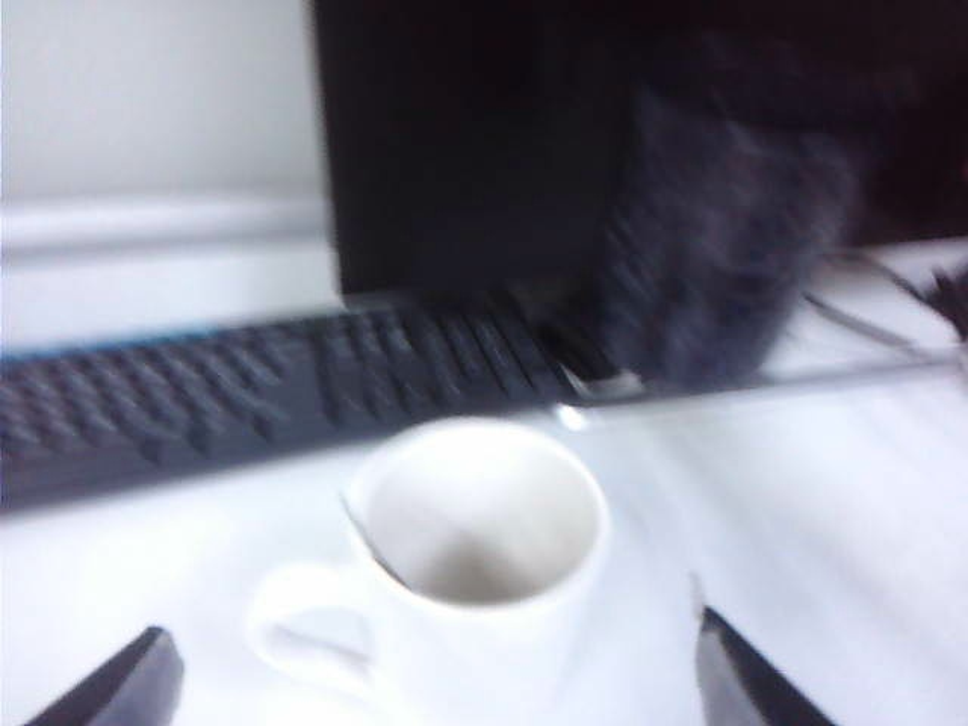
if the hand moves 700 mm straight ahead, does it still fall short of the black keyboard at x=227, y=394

no

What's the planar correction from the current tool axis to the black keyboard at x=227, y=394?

The gripper should go 0.157 m to the left and 0.138 m down.

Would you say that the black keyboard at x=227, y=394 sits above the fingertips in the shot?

Yes.

